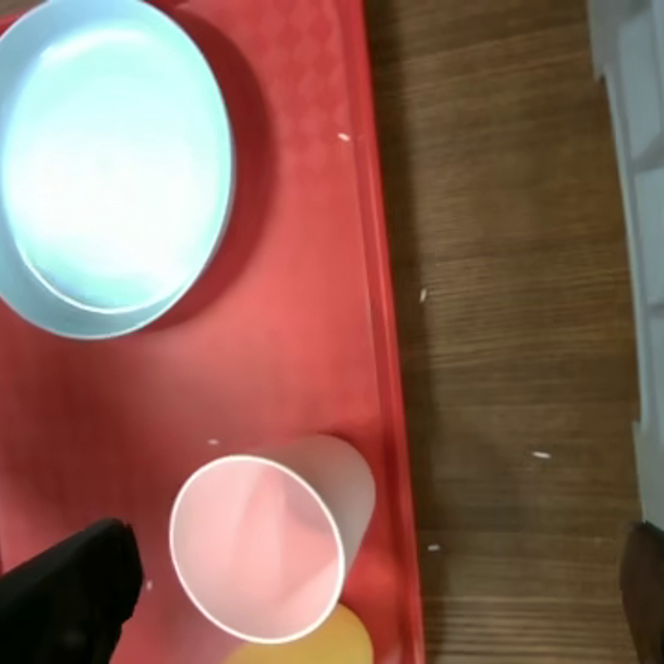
Pushed sideways the short way to the frame's border, which border does the glossy round plate at (94, 135) hit, right or left?
Left

Scanning sideways across the image, starting from which edge, right or left, would the glossy round plate at (94, 135) turn up sooner?
Left

